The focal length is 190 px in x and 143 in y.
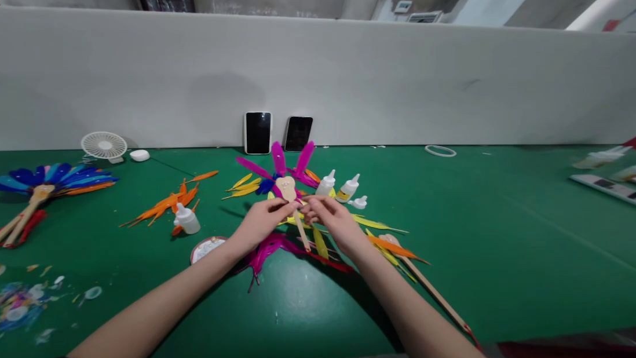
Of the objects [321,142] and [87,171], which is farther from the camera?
[321,142]

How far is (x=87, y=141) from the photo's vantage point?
1.017 ft

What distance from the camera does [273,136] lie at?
555 millimetres

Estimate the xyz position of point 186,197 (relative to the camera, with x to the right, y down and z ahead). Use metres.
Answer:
(-0.286, 0.057, 0.358)

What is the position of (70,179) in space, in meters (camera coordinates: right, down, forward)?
(-0.549, 0.005, 0.280)

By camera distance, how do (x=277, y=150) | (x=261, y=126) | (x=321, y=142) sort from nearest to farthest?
(x=277, y=150)
(x=261, y=126)
(x=321, y=142)

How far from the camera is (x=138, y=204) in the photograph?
0.312 metres

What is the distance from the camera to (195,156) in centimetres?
49.5

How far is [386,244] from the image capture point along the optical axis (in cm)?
38.2

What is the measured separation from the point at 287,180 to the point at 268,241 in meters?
0.152

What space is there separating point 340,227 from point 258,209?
11.9 cm

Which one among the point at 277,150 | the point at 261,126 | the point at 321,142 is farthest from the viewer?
the point at 321,142

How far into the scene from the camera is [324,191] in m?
0.420

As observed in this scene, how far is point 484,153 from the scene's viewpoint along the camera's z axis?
2.939 ft

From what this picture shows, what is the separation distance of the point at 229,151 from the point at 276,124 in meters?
0.191

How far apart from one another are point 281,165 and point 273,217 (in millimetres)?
106

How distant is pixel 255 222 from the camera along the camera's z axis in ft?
0.796

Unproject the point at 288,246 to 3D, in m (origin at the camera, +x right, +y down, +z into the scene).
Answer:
(-0.051, 0.154, 0.328)

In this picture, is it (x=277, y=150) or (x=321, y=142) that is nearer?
(x=277, y=150)

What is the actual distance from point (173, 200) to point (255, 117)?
0.367 metres

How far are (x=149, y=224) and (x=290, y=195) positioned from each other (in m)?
0.284

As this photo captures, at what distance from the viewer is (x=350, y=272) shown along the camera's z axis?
12.80 inches

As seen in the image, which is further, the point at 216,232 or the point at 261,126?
the point at 261,126
